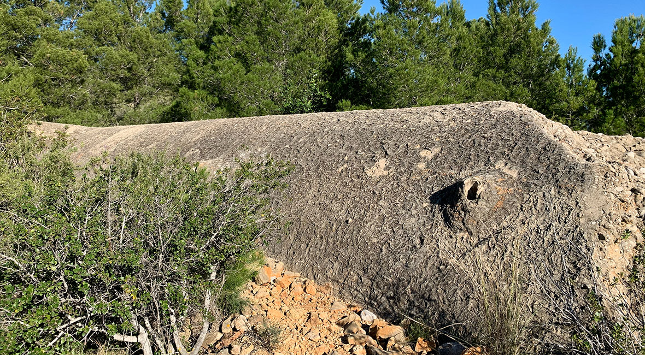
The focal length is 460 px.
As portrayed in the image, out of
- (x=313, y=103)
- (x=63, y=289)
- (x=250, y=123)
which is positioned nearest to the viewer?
(x=63, y=289)

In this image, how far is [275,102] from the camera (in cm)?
1420

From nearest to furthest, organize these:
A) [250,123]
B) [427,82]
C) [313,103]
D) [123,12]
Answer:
[250,123], [427,82], [313,103], [123,12]

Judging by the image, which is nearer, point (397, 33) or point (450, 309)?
point (450, 309)

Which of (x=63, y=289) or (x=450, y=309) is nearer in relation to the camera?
(x=63, y=289)

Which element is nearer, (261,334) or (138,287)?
(138,287)

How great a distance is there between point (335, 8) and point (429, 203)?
1208cm

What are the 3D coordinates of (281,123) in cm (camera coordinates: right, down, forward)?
(-81, -107, 905)

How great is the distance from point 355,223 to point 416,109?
333 cm

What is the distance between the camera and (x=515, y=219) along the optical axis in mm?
4879

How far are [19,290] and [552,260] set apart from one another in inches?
174

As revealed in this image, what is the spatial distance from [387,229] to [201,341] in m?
2.48

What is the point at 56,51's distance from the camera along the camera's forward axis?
15.3m

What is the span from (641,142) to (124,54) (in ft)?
56.1

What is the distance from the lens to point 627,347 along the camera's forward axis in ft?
9.73

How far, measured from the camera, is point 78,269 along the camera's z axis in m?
3.33

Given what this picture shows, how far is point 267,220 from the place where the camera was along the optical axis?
17.5ft

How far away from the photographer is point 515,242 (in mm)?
4516

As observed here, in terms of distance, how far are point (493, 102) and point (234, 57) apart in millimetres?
9668

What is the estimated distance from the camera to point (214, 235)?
4.28 metres

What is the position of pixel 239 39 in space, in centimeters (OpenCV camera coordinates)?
(-276, -456, 1527)

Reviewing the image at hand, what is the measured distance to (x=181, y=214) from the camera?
432 centimetres

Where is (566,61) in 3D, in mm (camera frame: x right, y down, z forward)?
(6521, -3089, 12344)
